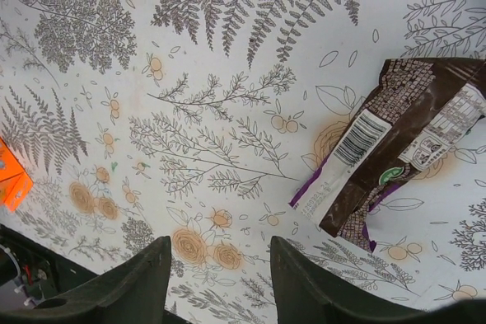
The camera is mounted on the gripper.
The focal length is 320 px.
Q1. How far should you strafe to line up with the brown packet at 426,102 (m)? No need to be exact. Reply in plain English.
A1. The left/right displacement of the brown packet at 426,102 relative to the tool tip is 0.10 m to the right.

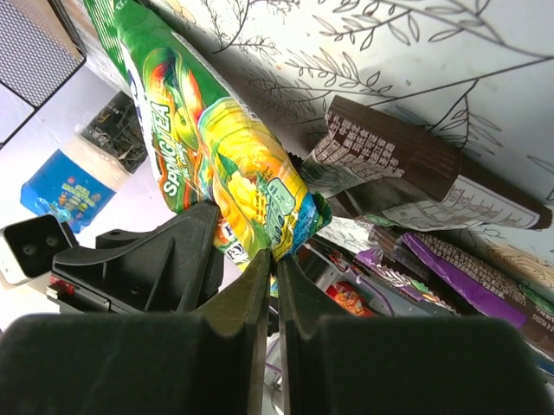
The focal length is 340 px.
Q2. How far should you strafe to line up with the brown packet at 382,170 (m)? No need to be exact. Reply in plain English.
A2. The left/right displacement of the brown packet at 382,170 relative to the tool tip is 0.03 m to the right.

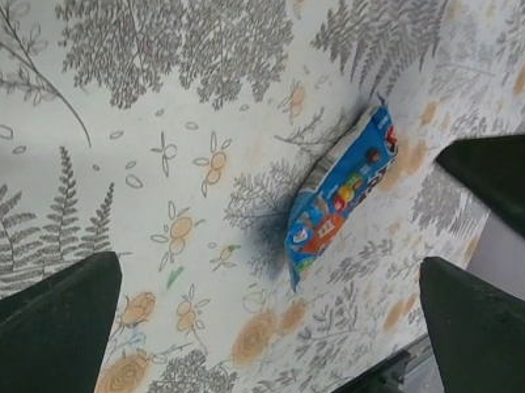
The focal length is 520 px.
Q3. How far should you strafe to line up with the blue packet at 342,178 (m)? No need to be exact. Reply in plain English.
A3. The left/right displacement of the blue packet at 342,178 relative to the tool tip is 0.04 m to the right.

